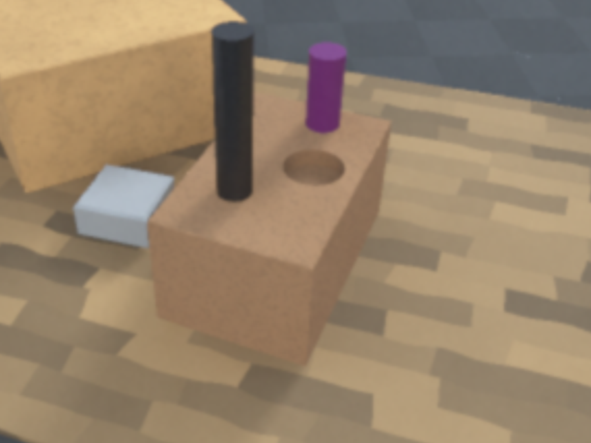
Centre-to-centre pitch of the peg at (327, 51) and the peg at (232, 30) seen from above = 5.4 cm
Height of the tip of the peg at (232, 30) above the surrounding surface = 5.9 cm
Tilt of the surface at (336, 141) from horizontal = 2°
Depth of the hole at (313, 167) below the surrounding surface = 0.7 cm
